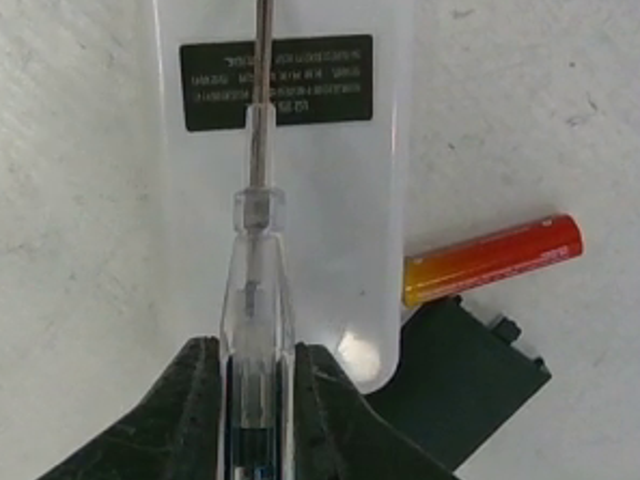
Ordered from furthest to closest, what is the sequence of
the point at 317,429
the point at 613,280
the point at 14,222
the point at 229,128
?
the point at 613,280
the point at 14,222
the point at 229,128
the point at 317,429

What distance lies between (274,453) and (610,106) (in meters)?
0.116

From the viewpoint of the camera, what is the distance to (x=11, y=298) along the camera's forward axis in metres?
0.192

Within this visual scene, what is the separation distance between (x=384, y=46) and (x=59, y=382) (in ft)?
0.364

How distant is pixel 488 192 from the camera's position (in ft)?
0.648

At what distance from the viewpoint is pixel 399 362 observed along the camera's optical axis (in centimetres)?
20.5

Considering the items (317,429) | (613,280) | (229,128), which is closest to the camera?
(317,429)

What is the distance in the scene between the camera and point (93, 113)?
17.9cm

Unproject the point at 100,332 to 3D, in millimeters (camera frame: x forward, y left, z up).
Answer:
(198, 52, -22)

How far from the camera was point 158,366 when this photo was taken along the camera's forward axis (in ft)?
0.669

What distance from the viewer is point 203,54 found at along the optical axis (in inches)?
6.27

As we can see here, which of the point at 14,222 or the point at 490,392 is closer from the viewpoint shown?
the point at 14,222

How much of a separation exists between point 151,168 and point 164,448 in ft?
0.333

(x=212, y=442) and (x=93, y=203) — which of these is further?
(x=93, y=203)

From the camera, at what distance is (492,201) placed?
0.652ft

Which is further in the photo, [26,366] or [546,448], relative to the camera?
[546,448]

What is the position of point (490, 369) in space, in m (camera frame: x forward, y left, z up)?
(0.209, -0.041, -0.032)

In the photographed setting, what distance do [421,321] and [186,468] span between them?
120 millimetres

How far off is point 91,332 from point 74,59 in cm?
6.4

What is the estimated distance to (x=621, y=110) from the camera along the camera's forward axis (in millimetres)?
194

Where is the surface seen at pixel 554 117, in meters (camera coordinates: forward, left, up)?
(0.193, -0.052, 0.027)

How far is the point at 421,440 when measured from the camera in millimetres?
214

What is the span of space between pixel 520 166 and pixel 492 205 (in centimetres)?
1.1
